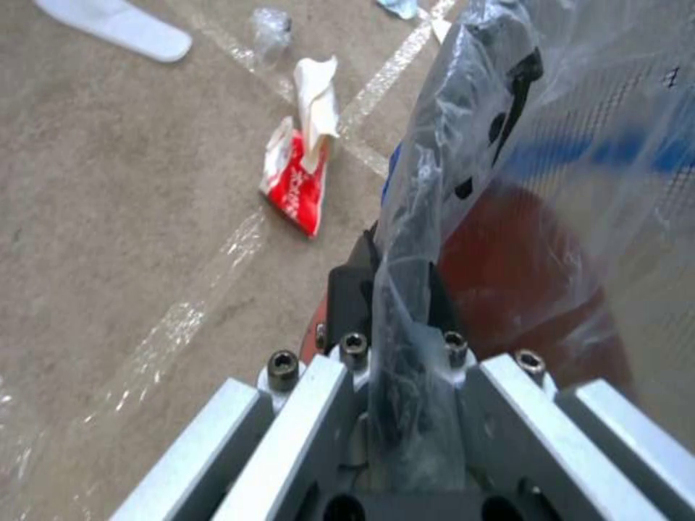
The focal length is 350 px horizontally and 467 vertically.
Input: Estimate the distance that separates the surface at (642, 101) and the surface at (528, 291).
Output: 8.4 centimetres
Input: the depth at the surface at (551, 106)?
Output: 14.8 centimetres
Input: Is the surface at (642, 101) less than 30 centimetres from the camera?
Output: yes
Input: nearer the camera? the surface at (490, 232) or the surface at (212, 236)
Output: the surface at (490, 232)
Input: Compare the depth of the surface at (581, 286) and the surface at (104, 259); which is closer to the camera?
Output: the surface at (581, 286)
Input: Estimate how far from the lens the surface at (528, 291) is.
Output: 19.6 centimetres
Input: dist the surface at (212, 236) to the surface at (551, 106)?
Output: 45.4 centimetres
